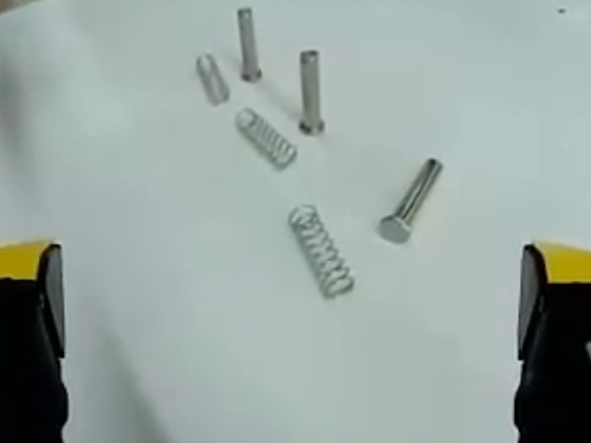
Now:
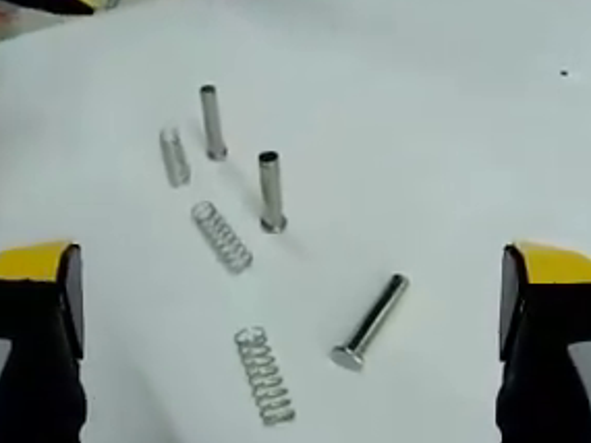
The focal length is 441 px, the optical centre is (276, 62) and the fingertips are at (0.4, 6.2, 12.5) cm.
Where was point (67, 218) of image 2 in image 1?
[110, 144]
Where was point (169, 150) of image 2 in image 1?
[206, 75]
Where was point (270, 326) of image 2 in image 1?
[320, 206]
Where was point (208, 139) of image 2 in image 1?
[244, 63]
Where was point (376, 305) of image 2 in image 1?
[416, 183]
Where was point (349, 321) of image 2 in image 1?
[393, 198]
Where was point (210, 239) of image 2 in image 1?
[254, 142]
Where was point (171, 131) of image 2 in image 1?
[207, 59]
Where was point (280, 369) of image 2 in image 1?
[335, 242]
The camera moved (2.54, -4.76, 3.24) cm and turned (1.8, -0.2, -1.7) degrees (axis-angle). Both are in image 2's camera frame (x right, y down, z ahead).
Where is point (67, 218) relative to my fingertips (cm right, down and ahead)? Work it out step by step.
Match in image 1: (110, 144)
Lens distortion: too large to triangulate
Depth by eye ≈ 26.8 cm
Right of the camera ≈ -14.6 cm
Down from the camera ≈ 10.9 cm
From the fingertips = (right, down, depth) - fingertips = (-14.6, 10.9, 26.8) - (0.4, 6.2, 12.5) = (-15.0, 4.7, 14.3) cm
Between the fingers? no
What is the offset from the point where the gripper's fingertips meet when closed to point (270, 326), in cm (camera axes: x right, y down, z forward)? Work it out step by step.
Match in image 1: (320, 206)
Lens distortion: too large to triangulate
Depth by eye ≈ 20.0 cm
Right of the camera ≈ -0.3 cm
Down from the camera ≈ 13.8 cm
From the fingertips = (right, down, depth) - fingertips = (-0.3, 13.8, 20.0) - (0.4, 6.2, 12.5) = (-0.7, 7.6, 7.5) cm
Between the fingers? no
